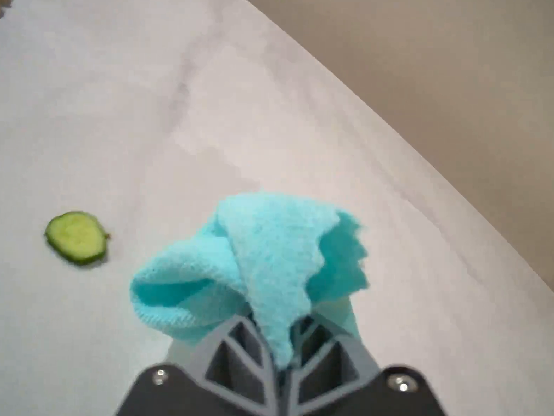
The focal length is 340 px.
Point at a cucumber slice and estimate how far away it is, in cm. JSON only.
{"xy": [77, 235], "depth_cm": 16.6}
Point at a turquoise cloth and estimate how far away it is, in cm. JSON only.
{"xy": [237, 269], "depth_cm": 11.1}
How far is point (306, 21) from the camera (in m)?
0.924
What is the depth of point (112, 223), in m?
0.187
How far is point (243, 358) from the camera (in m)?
0.084
